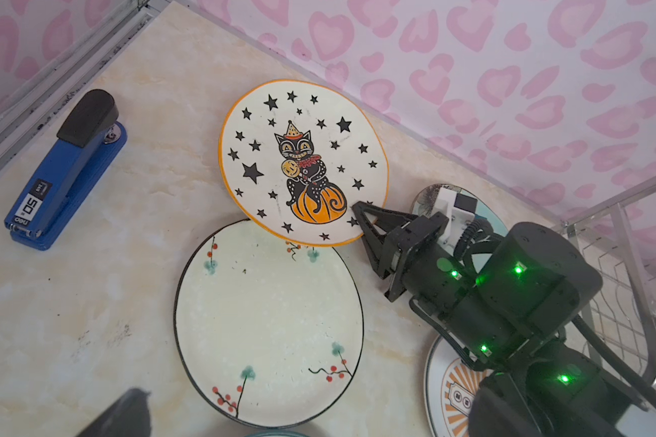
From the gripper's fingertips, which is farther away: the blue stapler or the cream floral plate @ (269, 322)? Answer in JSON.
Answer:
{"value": "blue stapler"}
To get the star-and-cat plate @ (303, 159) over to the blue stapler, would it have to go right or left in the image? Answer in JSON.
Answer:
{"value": "left"}
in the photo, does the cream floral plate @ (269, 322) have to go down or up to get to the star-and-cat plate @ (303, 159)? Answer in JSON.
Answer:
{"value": "up"}
